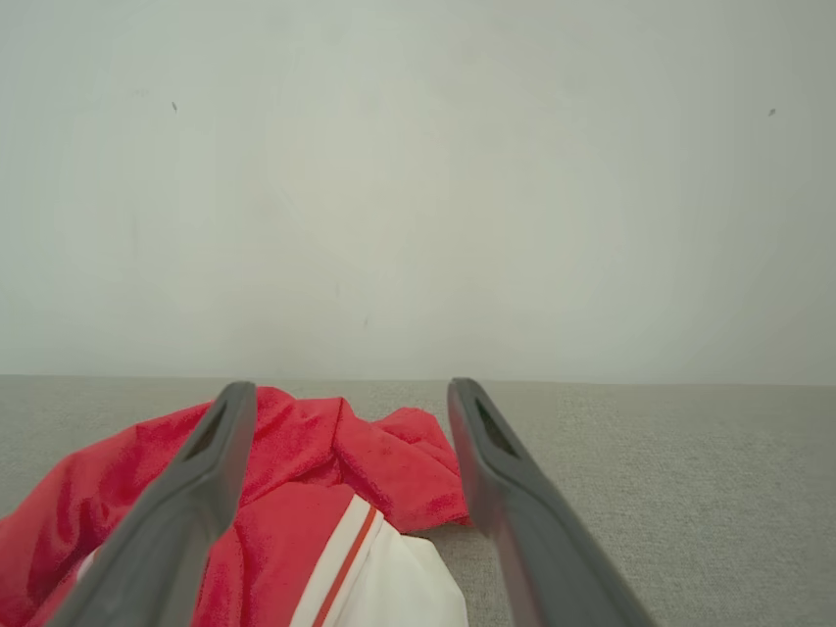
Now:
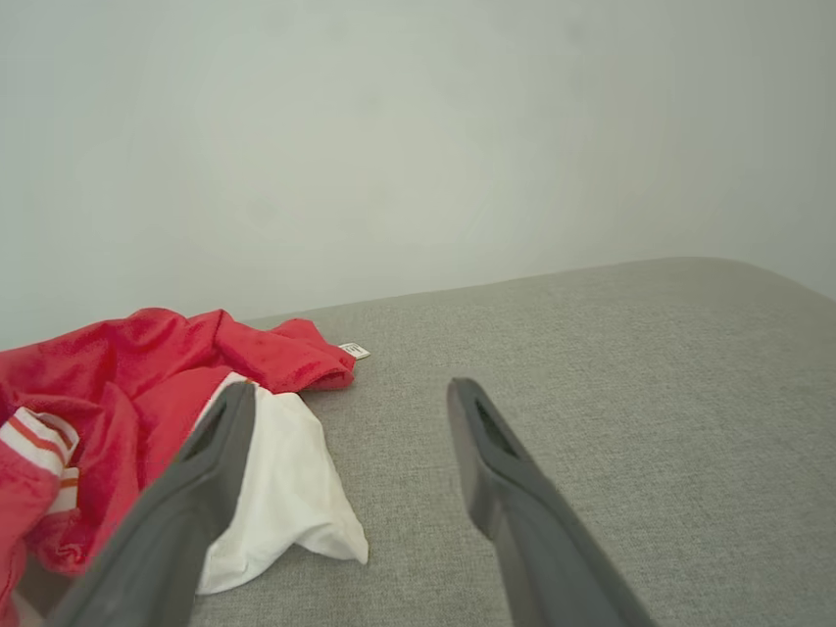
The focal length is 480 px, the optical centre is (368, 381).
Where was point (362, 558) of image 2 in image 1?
out of view
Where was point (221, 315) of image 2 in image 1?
[340, 407]
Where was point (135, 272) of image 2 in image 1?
[234, 304]
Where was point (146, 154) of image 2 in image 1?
[268, 187]
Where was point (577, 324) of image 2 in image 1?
[772, 482]
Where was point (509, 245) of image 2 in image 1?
[647, 334]
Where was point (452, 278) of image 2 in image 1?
[573, 360]
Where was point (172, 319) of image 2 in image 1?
[286, 405]
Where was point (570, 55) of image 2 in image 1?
[762, 137]
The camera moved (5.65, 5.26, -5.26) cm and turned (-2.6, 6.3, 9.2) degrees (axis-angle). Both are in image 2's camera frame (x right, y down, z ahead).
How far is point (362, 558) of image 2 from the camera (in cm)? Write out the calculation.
Match in image 1: out of view, so can't triangulate
Depth by eye ~ 20.3 cm
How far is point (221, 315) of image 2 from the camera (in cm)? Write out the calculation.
Match in image 1: (340, 407)
Lens distortion: small
With the camera's turn undone = (340, 407) rotated by (2.6, -6.3, -9.2) degrees = (290, 394)
Shift in y = 394 - 315 = 79 px
Pixels from centre = 394 - 381 = 13 px
Depth = (focal length * move down - pixels from centre * move ahead) / shift = (480 * 5.26 - 13 * (-5.26)) / 79 = (2524.8 - (-68.38)) / 79 = 2593.18 / 79 = 32.8 cm
